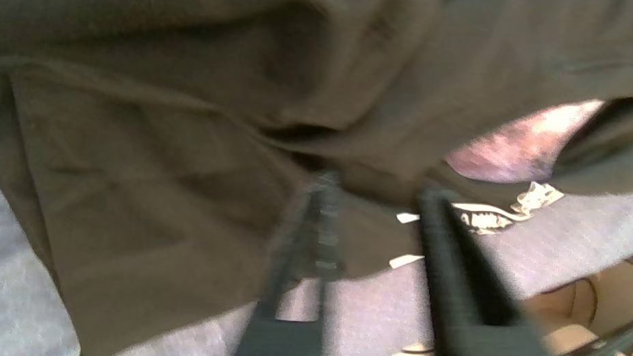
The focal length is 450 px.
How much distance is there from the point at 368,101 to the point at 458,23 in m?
0.046

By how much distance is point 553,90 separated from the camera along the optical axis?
0.181 meters

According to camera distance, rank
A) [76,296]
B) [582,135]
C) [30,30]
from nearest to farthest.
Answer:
1. [30,30]
2. [76,296]
3. [582,135]

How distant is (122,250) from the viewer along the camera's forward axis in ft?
0.546

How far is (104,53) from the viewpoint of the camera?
0.131m

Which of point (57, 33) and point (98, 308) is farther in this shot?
point (98, 308)

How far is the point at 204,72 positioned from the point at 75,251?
0.080m

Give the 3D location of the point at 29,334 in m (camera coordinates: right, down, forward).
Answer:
(-0.110, 0.061, 0.173)

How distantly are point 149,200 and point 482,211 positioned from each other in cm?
15.1

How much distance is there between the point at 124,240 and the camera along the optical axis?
16.6 cm

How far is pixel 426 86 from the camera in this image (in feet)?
0.528

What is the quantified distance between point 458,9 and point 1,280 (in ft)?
0.631

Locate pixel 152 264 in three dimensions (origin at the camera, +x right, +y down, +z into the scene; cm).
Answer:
(-6.4, 3.4, 17.6)

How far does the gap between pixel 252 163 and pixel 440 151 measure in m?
0.075

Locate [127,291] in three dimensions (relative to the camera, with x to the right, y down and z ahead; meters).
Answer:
(-0.074, 0.045, 0.177)

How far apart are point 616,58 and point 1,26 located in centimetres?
22.4

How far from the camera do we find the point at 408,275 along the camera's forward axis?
0.815 ft

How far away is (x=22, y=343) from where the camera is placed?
0.173 m

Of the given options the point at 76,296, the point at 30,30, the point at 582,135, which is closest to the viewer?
the point at 30,30

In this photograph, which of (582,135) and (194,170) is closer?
(194,170)

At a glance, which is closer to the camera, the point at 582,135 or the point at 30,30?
the point at 30,30

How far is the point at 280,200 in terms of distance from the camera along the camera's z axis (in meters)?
0.182

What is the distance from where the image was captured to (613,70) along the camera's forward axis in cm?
19.0
